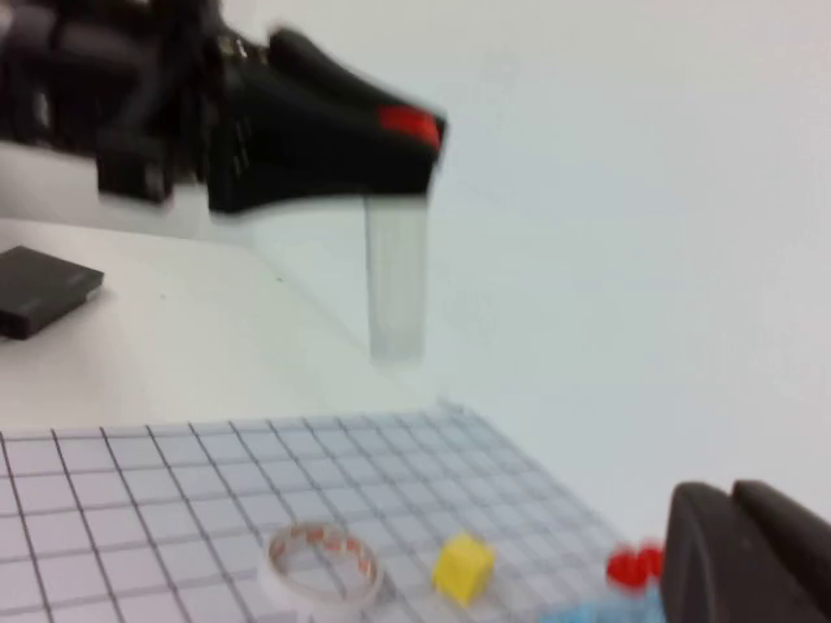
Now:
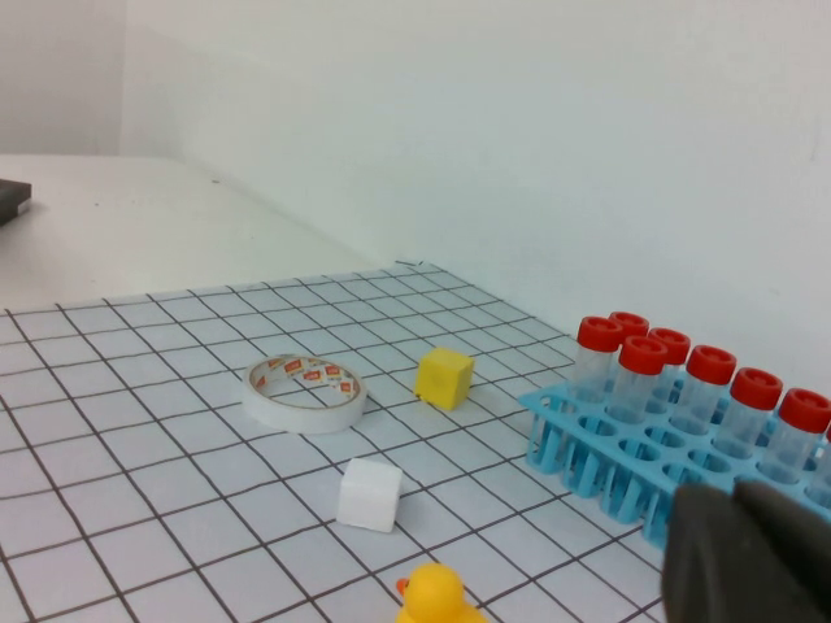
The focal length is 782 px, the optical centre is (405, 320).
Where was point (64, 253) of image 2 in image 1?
[121, 354]
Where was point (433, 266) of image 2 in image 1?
[473, 415]
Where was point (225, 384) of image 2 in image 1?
[245, 550]
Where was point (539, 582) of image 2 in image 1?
out of view
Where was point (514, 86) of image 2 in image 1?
[580, 266]
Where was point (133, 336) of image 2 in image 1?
[167, 477]
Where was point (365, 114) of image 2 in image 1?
[431, 254]
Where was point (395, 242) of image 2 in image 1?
[440, 381]
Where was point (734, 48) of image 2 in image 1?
[803, 288]
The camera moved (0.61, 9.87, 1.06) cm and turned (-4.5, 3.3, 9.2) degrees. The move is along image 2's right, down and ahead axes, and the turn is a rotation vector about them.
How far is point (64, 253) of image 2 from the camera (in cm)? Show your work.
In image 1: (121, 354)
Lens distortion: small
With the camera's turn undone = (121, 354) rotated by (4.5, -3.3, -9.2) degrees = (74, 342)
Parallax in y = 342 − 253 = 89 px
Pixels from centre = 342 − 320 = 22 px
Depth = (focal length × move down − pixels from centre × move ahead) / parallax = (782 × 9.87 − 22 × 1.06) / 89 = (7718.34 − 23.32) / 89 = 7695.02 / 89 = 86.5 cm
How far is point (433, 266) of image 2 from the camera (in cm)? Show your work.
In image 1: (473, 415)
Lens distortion: small
With the camera's turn undone = (473, 415) rotated by (4.5, -3.3, -9.2) degrees = (437, 345)
Parallax in y = 345 − 266 = 79 px
Pixels from centre = 345 − 320 = 25 px
Depth = (focal length × move down − pixels from centre × move ahead) / parallax = (782 × 9.87 − 25 × 1.06) / 79 = (7718.34 − 26.5) / 79 = 7691.84 / 79 = 97.4 cm
